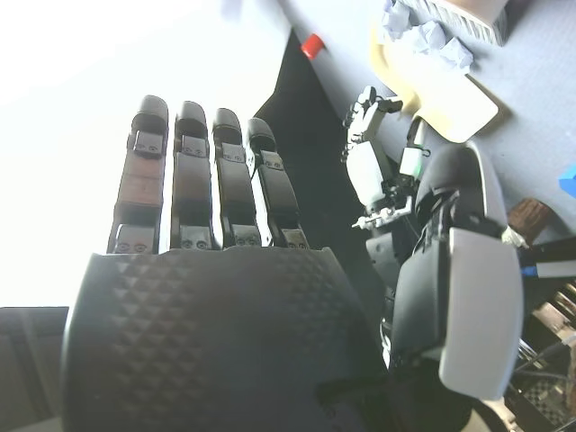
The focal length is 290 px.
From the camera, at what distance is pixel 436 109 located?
36.4 cm
